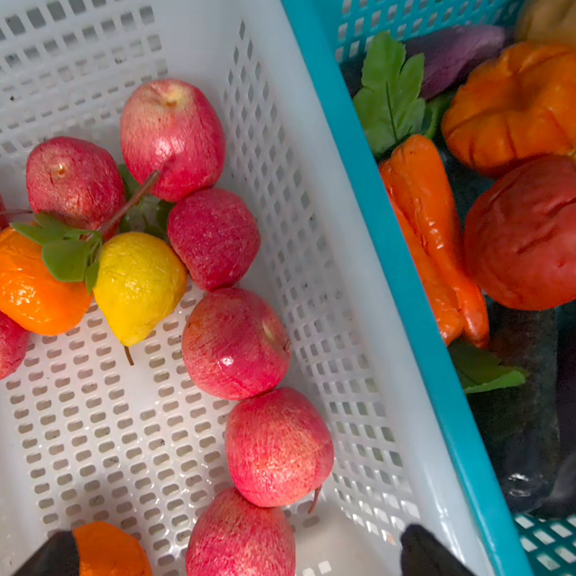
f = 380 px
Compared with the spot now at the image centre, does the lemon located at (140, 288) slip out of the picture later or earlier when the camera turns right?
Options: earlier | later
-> earlier
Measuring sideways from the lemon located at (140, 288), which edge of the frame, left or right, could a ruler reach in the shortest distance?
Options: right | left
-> left
